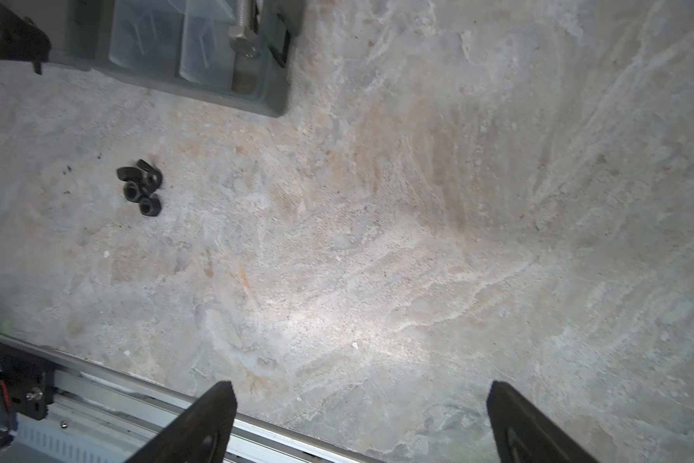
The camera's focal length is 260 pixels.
Q1. Give the two-axis move, ignoring depth, that centers the gripper on the black nut @ (148, 203).
A1. 223 mm left, then 2 mm up.

Q2. What is the projected distance from the fingertips to the black nut @ (148, 203) along the approach direction?
A2. About 211 mm.

